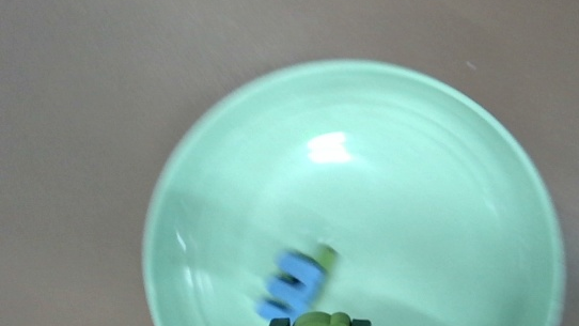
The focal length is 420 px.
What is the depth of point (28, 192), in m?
0.231
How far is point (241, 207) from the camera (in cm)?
21.7
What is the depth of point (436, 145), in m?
0.204
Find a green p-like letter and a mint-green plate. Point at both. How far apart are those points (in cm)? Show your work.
Green p-like letter: pixel (314, 325), depth ≈ 14.5 cm
Mint-green plate: pixel (366, 159), depth ≈ 21.0 cm
Gap in the image plane ≈ 6.8 cm
Depth gap = 21.0 - 14.5 = 6.5 cm
Distance = sqrt(gap in the image plane^2 + depth gap^2) = sqrt(6.8^2 + 6.5^2) = 9.4 cm
